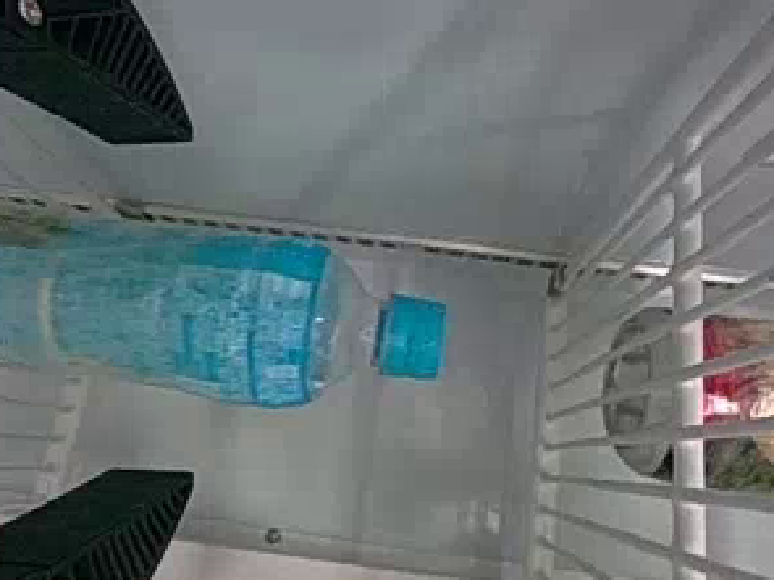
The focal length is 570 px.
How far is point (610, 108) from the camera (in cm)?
20.5
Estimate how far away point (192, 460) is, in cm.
35.7
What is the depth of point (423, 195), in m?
0.290
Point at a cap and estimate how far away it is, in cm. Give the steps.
Position in the image: (415, 337)
Opposite edges: (407, 375), (414, 297)
Apparent span = sqrt((414 - 407)^2 + (375 - 297)^2) = 78 px
True span ≈ 2.8 cm
Distance = focal length * true span / apparent span = 570 * 2.8 / 78 = 20.5 cm
